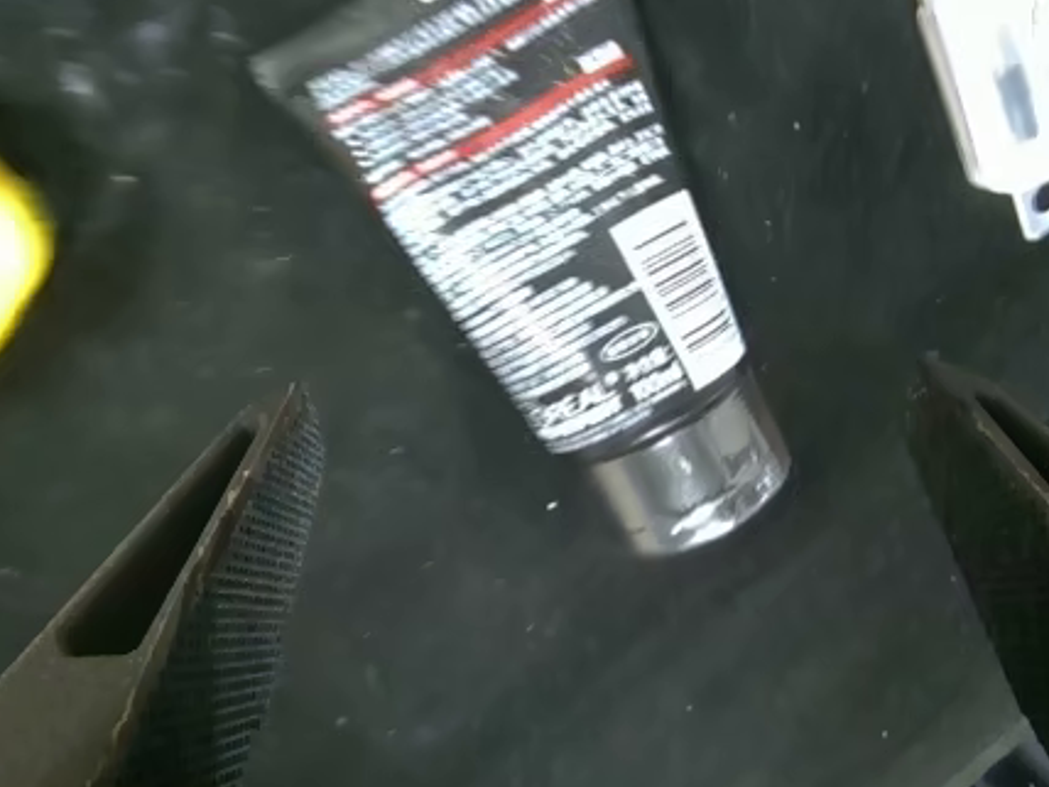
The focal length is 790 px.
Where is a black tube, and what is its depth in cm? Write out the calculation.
Pixel: (537, 256)
Edge pixels: (458, 324), (674, 155)
Size in the image = √((674 - 458)² + (324 - 155)²) = 274 px
Real size ≈ 5.5 cm
Distance = focal length × real size / size in the image = 790 × 5.5 / 274 = 15.9 cm
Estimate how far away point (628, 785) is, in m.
0.264
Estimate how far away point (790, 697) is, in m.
0.262
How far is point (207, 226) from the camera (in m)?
0.168
